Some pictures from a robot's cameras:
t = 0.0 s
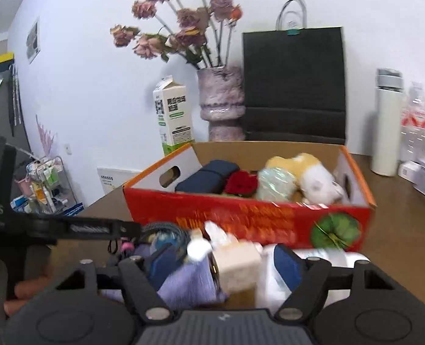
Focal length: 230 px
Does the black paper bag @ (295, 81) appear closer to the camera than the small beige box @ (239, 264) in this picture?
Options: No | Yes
No
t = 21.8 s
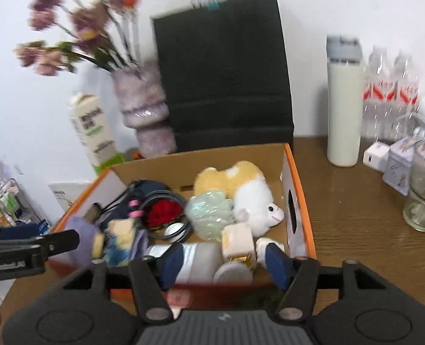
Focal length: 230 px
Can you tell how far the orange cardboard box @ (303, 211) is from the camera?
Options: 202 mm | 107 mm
202 mm
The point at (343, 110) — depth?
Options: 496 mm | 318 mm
318 mm
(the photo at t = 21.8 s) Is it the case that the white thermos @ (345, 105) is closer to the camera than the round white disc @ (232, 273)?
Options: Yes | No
No
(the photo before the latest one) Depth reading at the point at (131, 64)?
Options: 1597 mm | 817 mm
817 mm
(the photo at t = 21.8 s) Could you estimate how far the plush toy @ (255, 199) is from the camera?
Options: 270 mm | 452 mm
270 mm
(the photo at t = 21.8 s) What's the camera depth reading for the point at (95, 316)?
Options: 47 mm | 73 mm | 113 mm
47 mm
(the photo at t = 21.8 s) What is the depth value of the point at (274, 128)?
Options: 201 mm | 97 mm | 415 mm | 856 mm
415 mm
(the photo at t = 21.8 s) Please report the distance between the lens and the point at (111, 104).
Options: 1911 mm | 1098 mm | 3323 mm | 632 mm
632 mm
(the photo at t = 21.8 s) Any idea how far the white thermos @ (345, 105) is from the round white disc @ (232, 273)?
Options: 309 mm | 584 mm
309 mm
